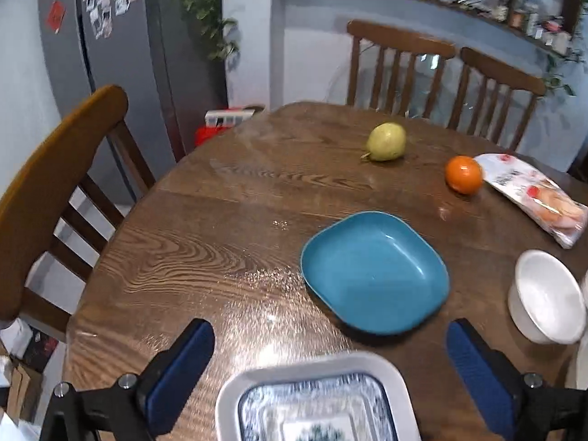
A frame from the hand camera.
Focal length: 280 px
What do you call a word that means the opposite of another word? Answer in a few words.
An antonym
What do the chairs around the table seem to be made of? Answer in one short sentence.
The chairs seem to be made of wood.
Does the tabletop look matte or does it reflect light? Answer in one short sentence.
The tabletop is glossy and shows bright reflections of light.
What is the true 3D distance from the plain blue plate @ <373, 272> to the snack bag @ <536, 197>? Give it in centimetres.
Looks like 31.8 centimeters.
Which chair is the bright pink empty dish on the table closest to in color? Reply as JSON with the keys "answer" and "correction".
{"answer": null, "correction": "The empty dish in the middle of the table is teal blue, not bright pink, and the chairs are brown, so none matches it."}
